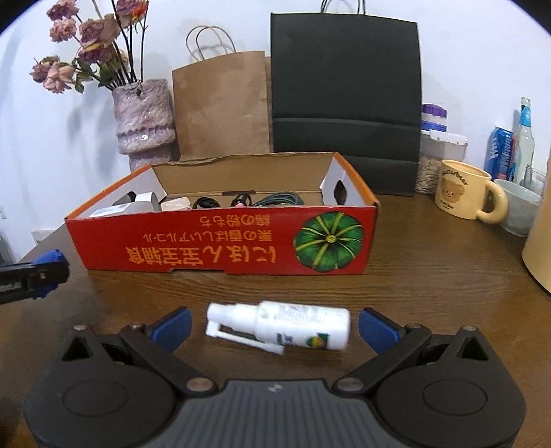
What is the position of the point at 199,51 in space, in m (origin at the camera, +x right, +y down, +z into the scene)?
(-0.168, -0.429, 0.417)

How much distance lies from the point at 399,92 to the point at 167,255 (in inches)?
16.22

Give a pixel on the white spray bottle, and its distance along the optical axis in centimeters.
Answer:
(279,325), 15.7 centimeters

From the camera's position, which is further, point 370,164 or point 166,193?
point 166,193

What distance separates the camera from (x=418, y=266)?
9.43 inches

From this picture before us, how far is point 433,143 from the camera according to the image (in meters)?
0.360

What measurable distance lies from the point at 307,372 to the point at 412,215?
29.5 cm

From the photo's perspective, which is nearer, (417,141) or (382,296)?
(382,296)

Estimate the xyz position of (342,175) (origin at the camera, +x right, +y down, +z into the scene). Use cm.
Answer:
(8.6, -9.6, 31.7)

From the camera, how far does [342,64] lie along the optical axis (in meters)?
0.322

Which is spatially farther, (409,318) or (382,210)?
(382,210)

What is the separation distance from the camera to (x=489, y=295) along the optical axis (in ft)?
0.619

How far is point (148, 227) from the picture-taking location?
214mm

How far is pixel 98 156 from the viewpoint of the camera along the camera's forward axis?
58.0 centimetres

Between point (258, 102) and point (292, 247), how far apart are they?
33.7 cm

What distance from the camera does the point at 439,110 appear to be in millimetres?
333

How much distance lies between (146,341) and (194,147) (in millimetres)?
490

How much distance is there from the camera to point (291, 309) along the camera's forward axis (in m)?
0.163
